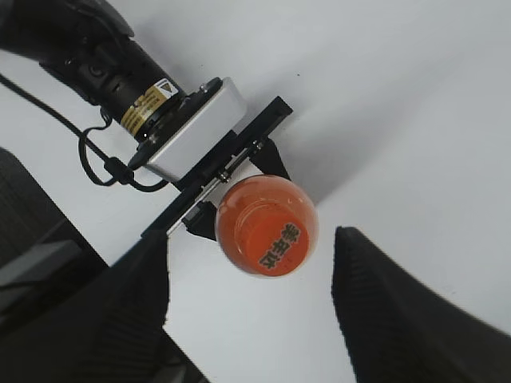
1. How far is the bottle at (267, 217) beyond where the jaws currently end, along the gripper axis?
(1) 78 mm
(2) 47 mm
(2)
2. Which way and how far, horizontally and vertically, to line the fingers up with the label at (162, 91)?
(1) right 65 mm / up 9 mm
(2) left 65 mm / up 9 mm
(2)
3. Is the robot's tool lined up with the bottle at (267, 217), allowing 30 mm of error?
(1) No
(2) Yes
(2)
4. From where this photo was taken, how far away is the label at (162, 91)?
(1) 296 mm
(2) 588 mm
(3) 149 mm
(1)
